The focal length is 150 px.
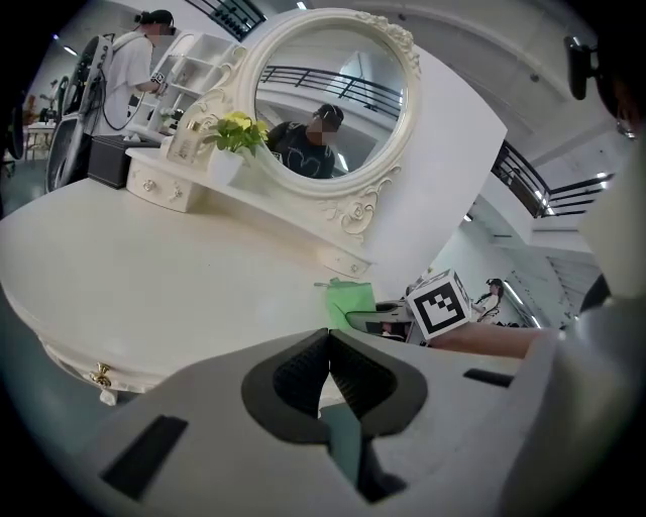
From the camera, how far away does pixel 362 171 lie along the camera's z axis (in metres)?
0.46

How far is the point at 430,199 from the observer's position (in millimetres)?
591

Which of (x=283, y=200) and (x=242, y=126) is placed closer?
(x=242, y=126)

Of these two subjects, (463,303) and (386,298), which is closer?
(463,303)

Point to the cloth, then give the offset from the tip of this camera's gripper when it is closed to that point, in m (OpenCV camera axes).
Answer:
(349,300), offset (0.040, 0.030, 0.170)

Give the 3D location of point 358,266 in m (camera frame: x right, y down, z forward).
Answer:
(0.113, 0.032, 0.491)

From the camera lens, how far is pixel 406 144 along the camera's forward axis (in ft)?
1.39

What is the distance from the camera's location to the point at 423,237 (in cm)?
68.3

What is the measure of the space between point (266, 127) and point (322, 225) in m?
0.33

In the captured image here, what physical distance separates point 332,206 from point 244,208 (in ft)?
0.89

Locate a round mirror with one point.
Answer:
(332,95)

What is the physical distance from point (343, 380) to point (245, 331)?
13.2 centimetres

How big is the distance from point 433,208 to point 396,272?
1.206 feet

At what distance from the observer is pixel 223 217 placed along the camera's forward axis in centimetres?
34.9

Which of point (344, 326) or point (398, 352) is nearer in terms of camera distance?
point (398, 352)

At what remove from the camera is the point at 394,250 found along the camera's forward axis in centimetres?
68.2

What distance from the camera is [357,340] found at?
0.09 meters

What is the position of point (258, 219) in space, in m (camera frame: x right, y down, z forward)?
(-0.196, -0.110, 0.429)

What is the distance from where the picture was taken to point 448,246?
8.947ft
